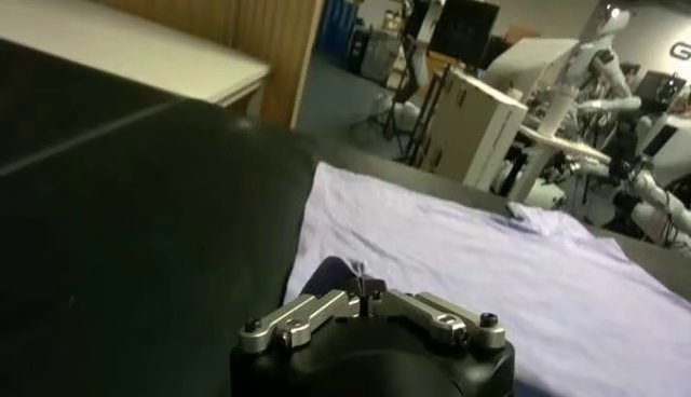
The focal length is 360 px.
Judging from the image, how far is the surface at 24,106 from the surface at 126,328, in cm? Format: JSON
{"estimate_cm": 38.9}

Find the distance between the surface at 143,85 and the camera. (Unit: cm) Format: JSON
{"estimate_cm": 61.7}

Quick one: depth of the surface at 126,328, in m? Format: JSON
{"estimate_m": 0.233}

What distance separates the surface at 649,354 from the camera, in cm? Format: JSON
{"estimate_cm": 37.7}

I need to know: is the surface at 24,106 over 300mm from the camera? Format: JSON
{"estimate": true}

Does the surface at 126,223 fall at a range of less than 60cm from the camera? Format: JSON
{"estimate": true}

